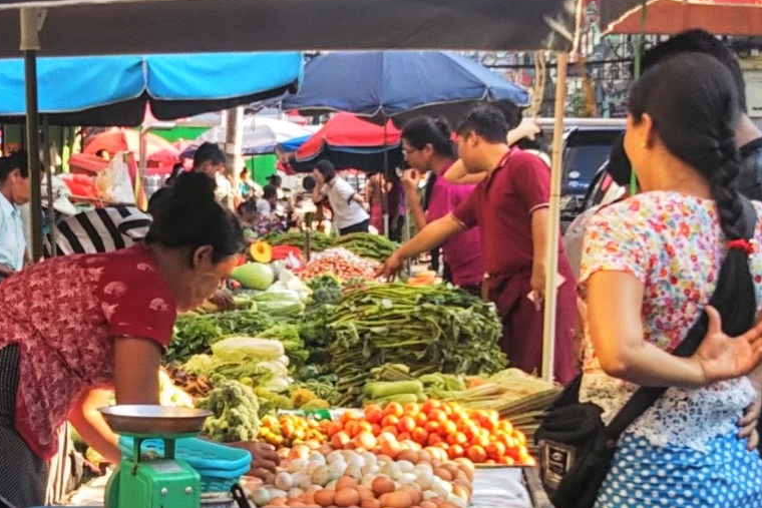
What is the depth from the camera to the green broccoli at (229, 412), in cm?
718.4
